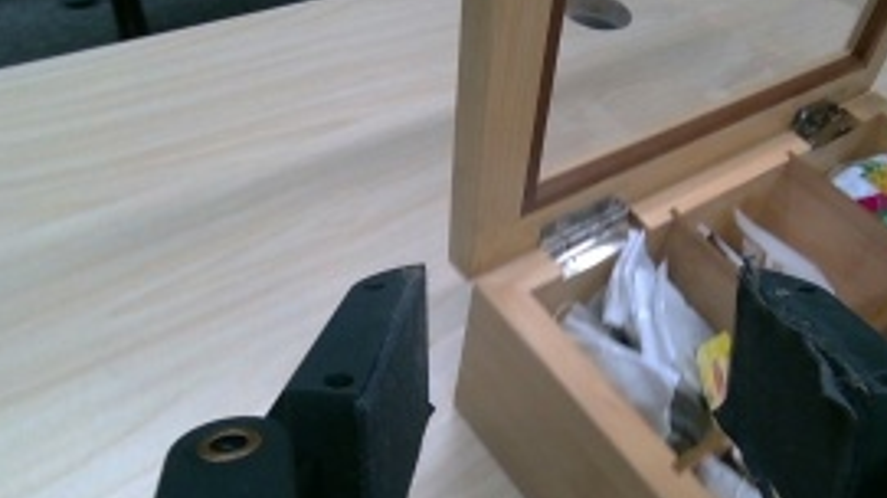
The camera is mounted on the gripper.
- The hinge at pixel [584, 237] width in m?
- 0.017 m
- Depth to the hinge at pixel [584, 237], please. (Unit: m)
- 0.236 m
- The wooden tea box at pixel [675, 60] and the hinge at pixel [584, 237]: distance in m?
- 0.074 m
